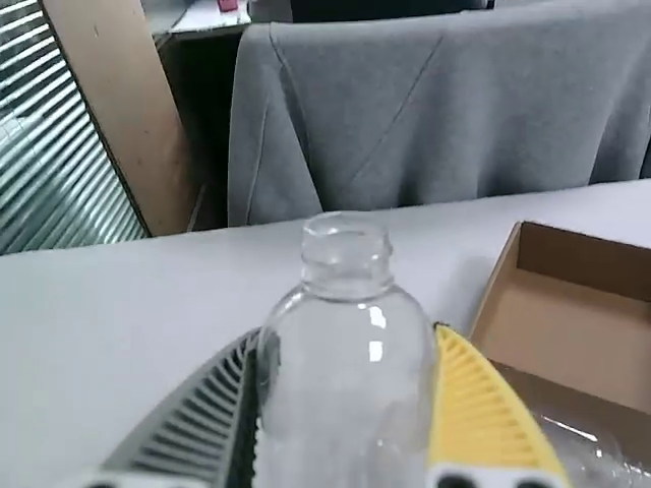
I need to know: is the uncapped bottle at pixel (346, 347) nearer the camera than the spot at pixel (615, 66) is? True or false?

true

What depth does the camera see the spot at pixel (316, 102) at (inches)?

Maybe 18.5 inches.

Looking at this photo, is the spot at pixel (46, 411) or the spot at pixel (177, 90) farther from where the picture was taken?

the spot at pixel (177, 90)

Work out how far the spot at pixel (69, 22) is from the camera's viewpoint. Use inches.

It's roughly 34.6 inches from the lens.

Say whether the spot at pixel (407, 51) sits closer to the lens than the spot at pixel (482, 472) does. True or false?

false

